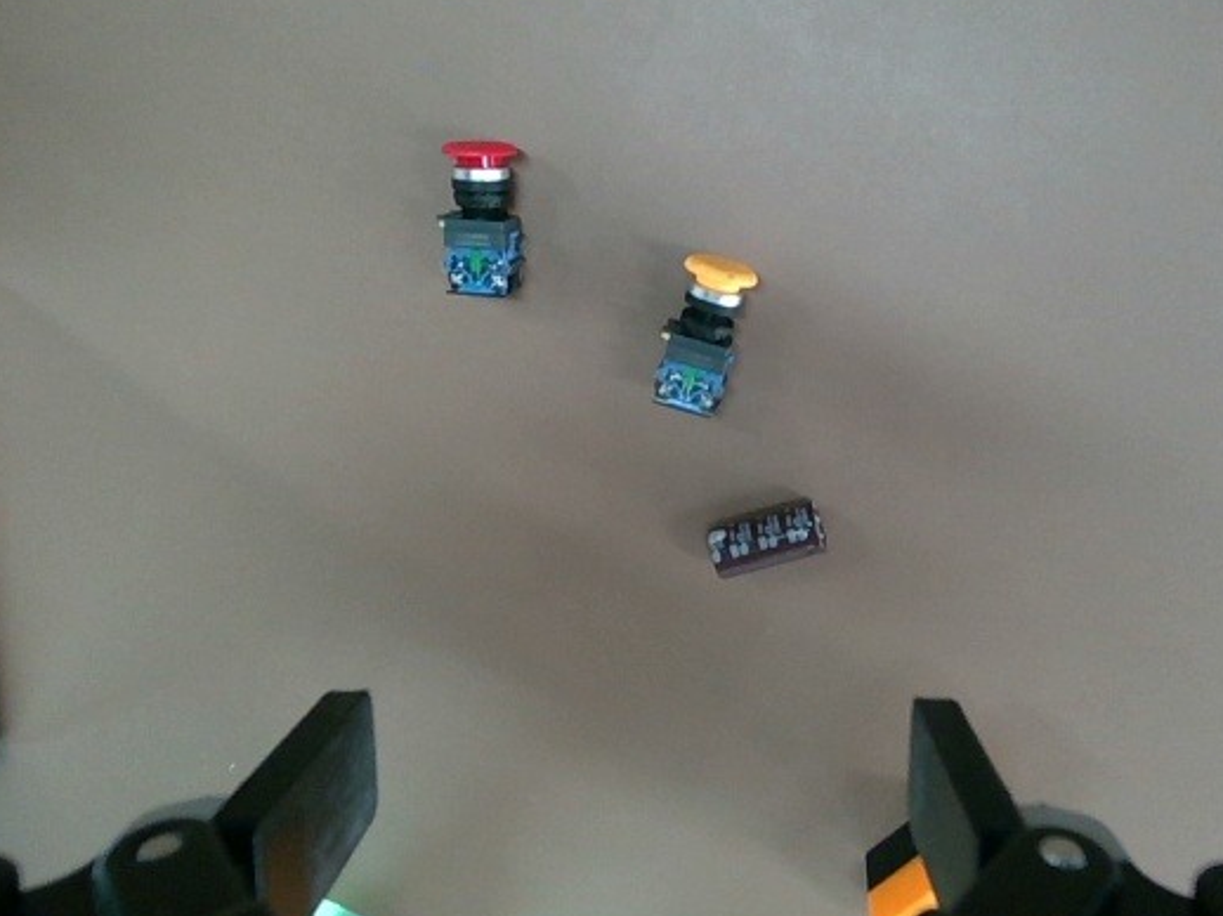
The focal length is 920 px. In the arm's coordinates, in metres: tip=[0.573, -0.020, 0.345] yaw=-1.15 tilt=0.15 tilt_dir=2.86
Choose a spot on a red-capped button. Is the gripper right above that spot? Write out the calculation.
Red-capped button: pixel (480, 218)
Where the gripper would land: (746, 353)
Error right in the picture: about -0.136 m
Error up in the picture: about 0.076 m
Picture right, in the arm's axes = (cos(yaw), sin(yaw)) = (cos(-1.15), sin(-1.15)) = (0.408, -0.913)
Picture up, in the arm's axes = (-sin(yaw), cos(yaw)) = (0.913, 0.408)
Move = error right * picture right + error up * picture up = -0.136 * (0.408, -0.913) + 0.076 * (0.913, 0.408) = (0.014, 0.155) m
Goal = tip + move = (0.573, -0.020) + (0.014, 0.155) = (0.587, 0.135) m
Length of the move = sqrt(0.014^2 + 0.155^2) = 0.156 m
Lined up (within 0.02 m)? 0.156 >= 0.02, so no
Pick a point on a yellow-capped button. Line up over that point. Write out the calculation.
Yellow-capped button: pixel (709, 331)
Where the gripper would land: (746, 353)
Error right in the picture: about -0.018 m
Error up in the picture: about 0.017 m
Picture right, in the arm's axes = (cos(yaw), sin(yaw)) = (cos(-1.15), sin(-1.15)) = (0.408, -0.913)
Picture up, in the arm's axes = (-sin(yaw), cos(yaw)) = (0.913, 0.408)
Move = error right * picture right + error up * picture up = -0.018 * (0.408, -0.913) + 0.017 * (0.913, 0.408) = (0.008, 0.023) m
Goal = tip + move = (0.573, -0.020) + (0.008, 0.023) = (0.581, 0.003) m
Length of the move = sqrt(0.008^2 + 0.023^2) = 0.024 m
Lined up before moving (within 0.02 m)? 0.024 >= 0.02, so no
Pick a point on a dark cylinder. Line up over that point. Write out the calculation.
Dark cylinder: pixel (768, 537)
Where the gripper would land: (746, 353)
Error right in the picture: about 0.012 m
Error up in the picture: about -0.100 m
Picture right, in the arm's axes = (cos(yaw), sin(yaw)) = (cos(-1.15), sin(-1.15)) = (0.408, -0.913)
Picture up, in the arm's axes = (-sin(yaw), cos(yaw)) = (0.913, 0.408)
Move = error right * picture right + error up * picture up = 0.012 * (0.408, -0.913) + (-0.100) * (0.913, 0.408) = (-0.086, -0.052) m
Goal = tip + move = (0.573, -0.020) + (-0.086, -0.052) = (0.487, -0.072) m
Length of the move = sqrt((-0.086)^2 + (-0.052)^2) = 0.100 m
Lined up before moving (within 0.02 m)? 0.100 >= 0.02, so no
